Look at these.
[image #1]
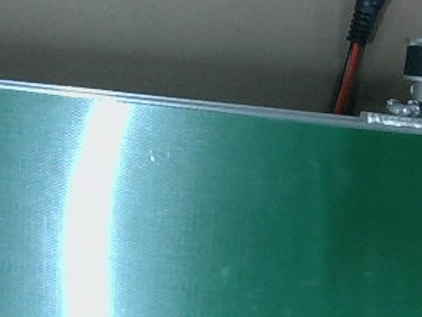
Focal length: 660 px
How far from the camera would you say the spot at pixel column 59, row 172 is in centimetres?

It's about 22.4 centimeters away.

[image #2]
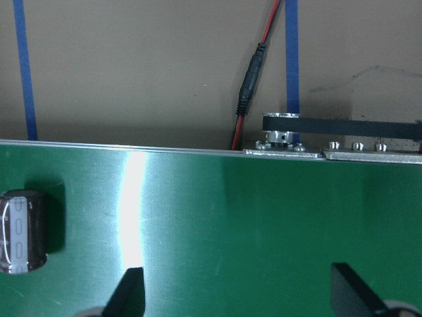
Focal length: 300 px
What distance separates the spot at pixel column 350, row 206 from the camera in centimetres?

It's about 19.4 centimeters away.

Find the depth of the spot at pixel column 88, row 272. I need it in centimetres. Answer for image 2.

The camera is 22.5 centimeters from the spot at pixel column 88, row 272.

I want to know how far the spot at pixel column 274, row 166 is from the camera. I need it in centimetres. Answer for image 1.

Around 20.5 centimeters.

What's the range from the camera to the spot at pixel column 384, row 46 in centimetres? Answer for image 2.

Looks like 24.3 centimeters.

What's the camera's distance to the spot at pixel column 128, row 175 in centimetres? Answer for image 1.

Close to 21.8 centimeters.

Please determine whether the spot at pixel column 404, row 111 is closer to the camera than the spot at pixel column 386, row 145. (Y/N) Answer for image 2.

N

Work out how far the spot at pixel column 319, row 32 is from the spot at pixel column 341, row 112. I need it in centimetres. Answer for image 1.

About 3.3 centimeters, straight-line.

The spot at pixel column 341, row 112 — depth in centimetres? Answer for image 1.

Roughly 26.3 centimeters from the viewpoint.

